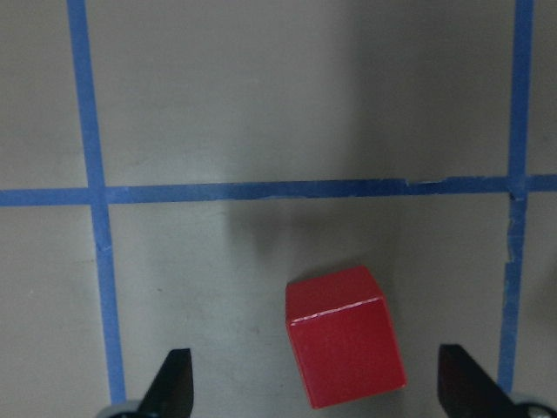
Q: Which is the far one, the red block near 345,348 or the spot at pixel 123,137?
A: the spot at pixel 123,137
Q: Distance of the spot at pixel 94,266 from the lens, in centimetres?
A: 23.6 cm
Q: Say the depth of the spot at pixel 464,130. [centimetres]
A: 21.9 cm
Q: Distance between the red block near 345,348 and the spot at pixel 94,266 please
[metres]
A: 0.150 m
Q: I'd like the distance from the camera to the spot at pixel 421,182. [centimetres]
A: 22.4 cm
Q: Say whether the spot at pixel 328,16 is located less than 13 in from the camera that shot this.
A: yes
